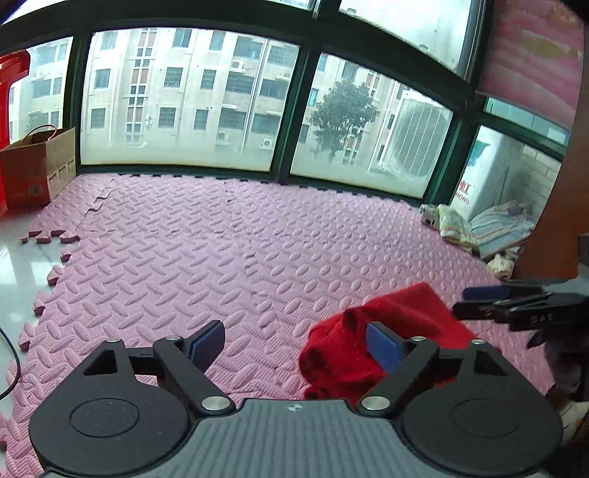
What depth does the camera see the surface at (319, 211) at? No need to be exact. -> 62 cm.
Could you work out the distance between the surface at (170, 305) and the surface at (371, 174)? No need to be exact. -> 77 cm.
The surface at (162, 121) to the surface at (378, 195), how far? No need to be exact. -> 71 cm.
